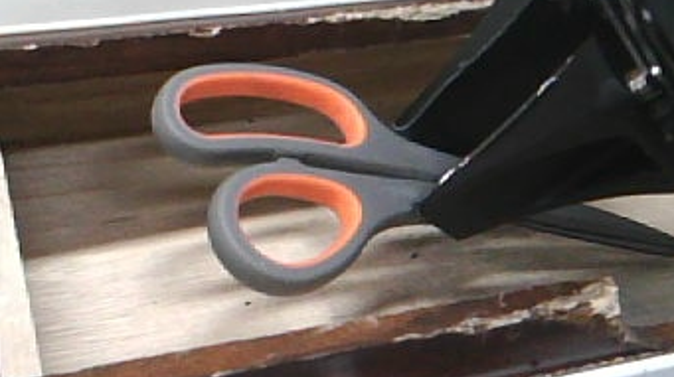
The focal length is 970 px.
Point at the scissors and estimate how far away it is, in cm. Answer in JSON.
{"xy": [372, 174], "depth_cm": 26.6}
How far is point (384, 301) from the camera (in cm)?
30.5
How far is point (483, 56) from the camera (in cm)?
28.7
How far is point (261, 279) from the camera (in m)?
0.230
